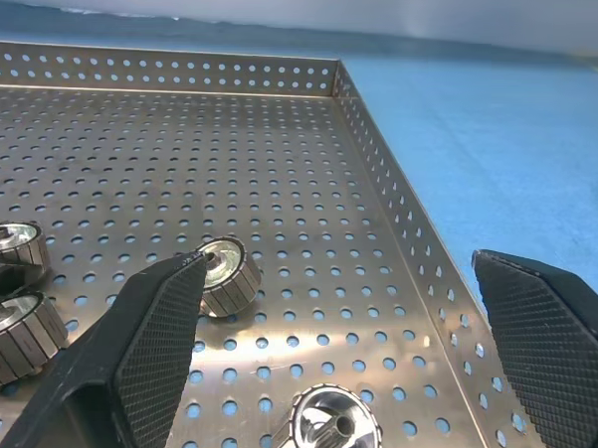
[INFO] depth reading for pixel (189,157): 12.4 in
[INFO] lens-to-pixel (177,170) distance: 11.8 in
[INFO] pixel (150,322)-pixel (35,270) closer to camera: pixel (150,322)
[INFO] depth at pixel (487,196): 13.0 in
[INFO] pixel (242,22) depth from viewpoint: 23.1 in
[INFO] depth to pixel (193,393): 6.8 in
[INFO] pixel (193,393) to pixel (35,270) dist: 4.1 in
